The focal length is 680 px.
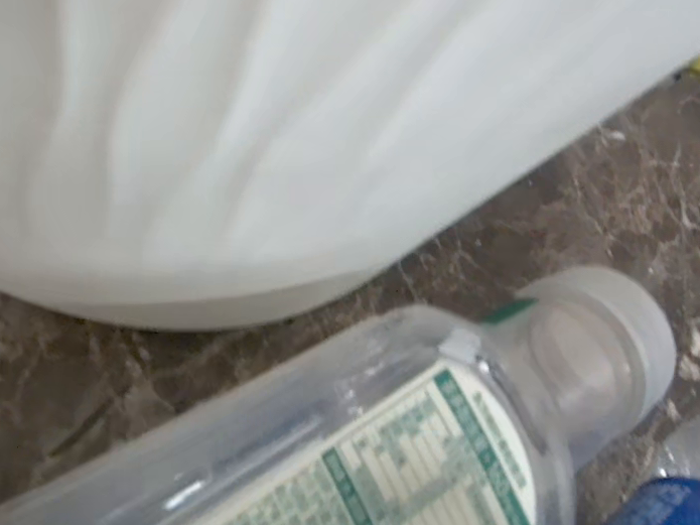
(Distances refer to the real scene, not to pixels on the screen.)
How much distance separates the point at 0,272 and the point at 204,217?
0.060m

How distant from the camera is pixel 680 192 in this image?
11.42 inches

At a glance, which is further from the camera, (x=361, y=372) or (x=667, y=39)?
(x=361, y=372)

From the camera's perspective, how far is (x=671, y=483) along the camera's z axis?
174 millimetres

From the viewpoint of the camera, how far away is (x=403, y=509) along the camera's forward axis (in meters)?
0.112

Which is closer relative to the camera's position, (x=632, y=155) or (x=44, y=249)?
(x=44, y=249)

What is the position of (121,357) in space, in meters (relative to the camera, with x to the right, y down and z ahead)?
(-0.055, 0.021, 0.158)

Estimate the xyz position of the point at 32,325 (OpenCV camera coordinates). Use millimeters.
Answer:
(-73, 14, 151)

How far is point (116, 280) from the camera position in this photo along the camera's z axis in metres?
0.133

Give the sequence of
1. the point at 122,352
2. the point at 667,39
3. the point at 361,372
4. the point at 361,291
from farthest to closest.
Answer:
the point at 361,291, the point at 122,352, the point at 361,372, the point at 667,39

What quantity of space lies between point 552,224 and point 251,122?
0.183 meters

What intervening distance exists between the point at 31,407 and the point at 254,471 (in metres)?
0.070

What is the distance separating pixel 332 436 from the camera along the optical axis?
111mm

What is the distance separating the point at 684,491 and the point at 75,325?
147 millimetres

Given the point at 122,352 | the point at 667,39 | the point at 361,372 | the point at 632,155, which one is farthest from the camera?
the point at 632,155

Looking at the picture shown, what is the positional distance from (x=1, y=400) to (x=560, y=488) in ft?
0.379

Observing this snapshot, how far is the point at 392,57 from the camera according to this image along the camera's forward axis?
74 millimetres

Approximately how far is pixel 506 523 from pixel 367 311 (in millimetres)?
83

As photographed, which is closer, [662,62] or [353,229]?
[662,62]

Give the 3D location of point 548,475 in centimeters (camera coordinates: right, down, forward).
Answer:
(3.6, 3.6, 13.0)

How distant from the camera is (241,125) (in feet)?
0.276

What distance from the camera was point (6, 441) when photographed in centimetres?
14.0

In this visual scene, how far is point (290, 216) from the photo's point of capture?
0.111 m
